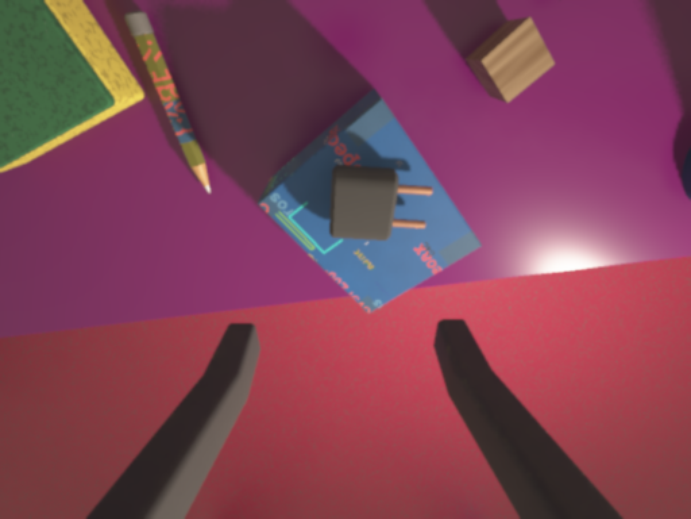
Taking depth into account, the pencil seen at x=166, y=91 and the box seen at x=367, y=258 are fifteen centimetres apart.
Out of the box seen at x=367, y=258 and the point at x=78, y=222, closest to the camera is the box seen at x=367, y=258.
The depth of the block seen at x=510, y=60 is seventeen centimetres.
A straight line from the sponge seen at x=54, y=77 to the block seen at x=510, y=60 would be twenty-two centimetres long.
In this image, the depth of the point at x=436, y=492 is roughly one hundred eighty-four centimetres.
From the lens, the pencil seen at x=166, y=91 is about nineteen centimetres away.
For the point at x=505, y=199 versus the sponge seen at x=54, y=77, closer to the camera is the sponge seen at x=54, y=77.
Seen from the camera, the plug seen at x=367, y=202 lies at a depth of seventeen centimetres.
